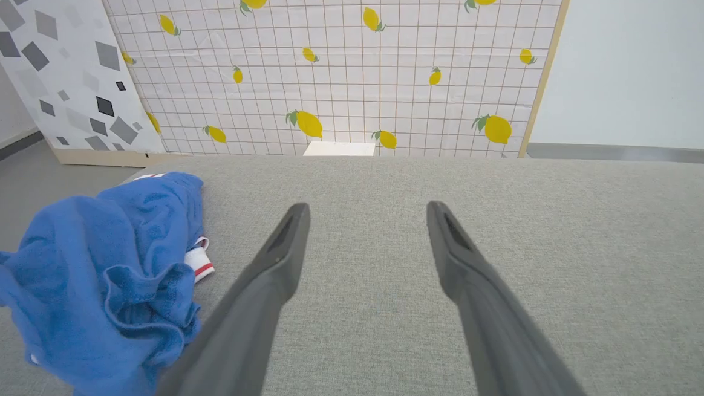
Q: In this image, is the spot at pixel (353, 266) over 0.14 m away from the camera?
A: yep
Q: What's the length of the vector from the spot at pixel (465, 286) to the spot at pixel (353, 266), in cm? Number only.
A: 19.6
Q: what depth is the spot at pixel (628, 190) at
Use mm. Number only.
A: 346
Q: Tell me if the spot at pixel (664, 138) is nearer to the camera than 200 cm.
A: yep
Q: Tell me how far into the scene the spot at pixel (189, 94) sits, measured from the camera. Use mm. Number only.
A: 946
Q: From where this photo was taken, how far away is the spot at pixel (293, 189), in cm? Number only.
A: 37.3
